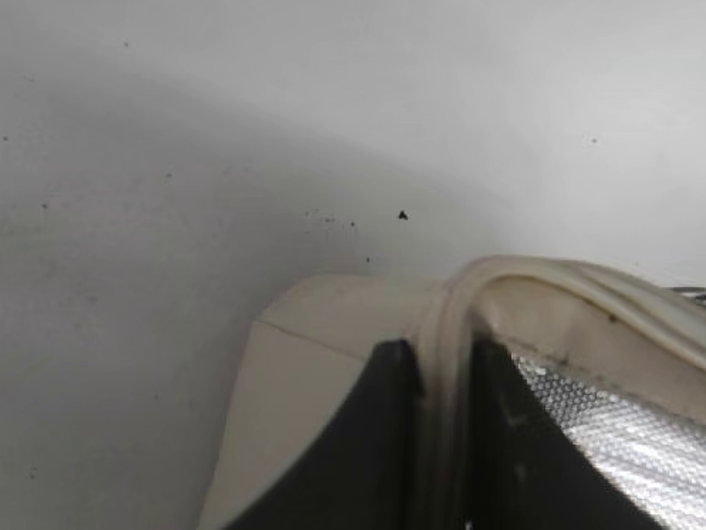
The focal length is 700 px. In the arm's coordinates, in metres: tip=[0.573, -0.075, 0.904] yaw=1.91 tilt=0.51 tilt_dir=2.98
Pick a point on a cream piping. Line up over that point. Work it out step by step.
Cream piping: at (449, 367)
Spot straight below the gripper: (439, 414)
Gap right in the image ≈ -0.002 m
Gap up in the image ≈ 0.009 m
Image right, in the arm's axes = (cos(yaw), sin(yaw)) = (cos(1.91), sin(1.91)) = (-0.333, 0.943)
Image up, in the arm's axes = (-sin(yaw), cos(yaw)) = (-0.943, -0.333)
Move = gap right × image right + gap up × image up = -0.002 × (-0.333, 0.943) + 0.009 × (-0.943, -0.333) = (-0.008, -0.005) m
Goal = tip + move = (0.573, -0.075) + (-0.008, -0.005) = (0.565, -0.080) m
Length of the move = √((-0.008)² + (-0.005)²) = 0.009 m
Lined up already (within 0.02 m)? 0.009 < 0.02, so yes
